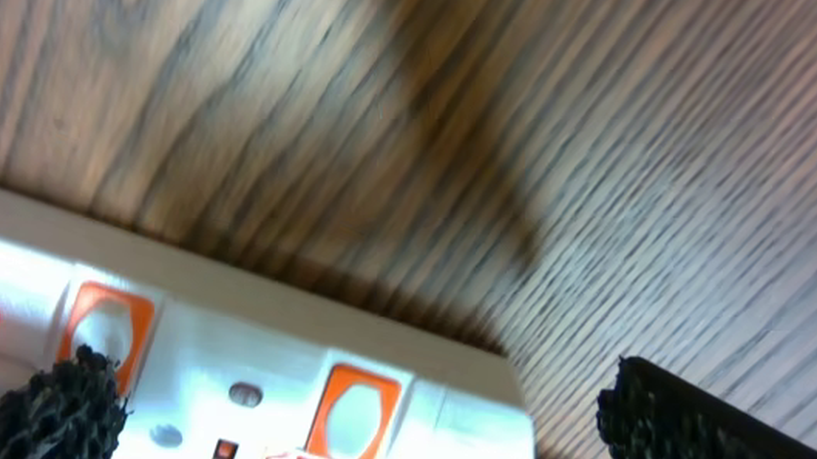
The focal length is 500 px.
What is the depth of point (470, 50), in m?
0.10
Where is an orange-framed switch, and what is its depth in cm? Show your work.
Pixel: (357, 387)
Endpoints: (320, 405), (387, 429)
Size in the image = √((387 − 320)² + (429 − 405)²) = 71 px
Physical size ≈ 1.5 cm
Distance from the camera = focal length × physical size / size in the image = 500 × 1.5 / 71 = 10.6 cm
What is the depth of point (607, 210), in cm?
11.4
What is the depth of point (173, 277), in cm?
10.8
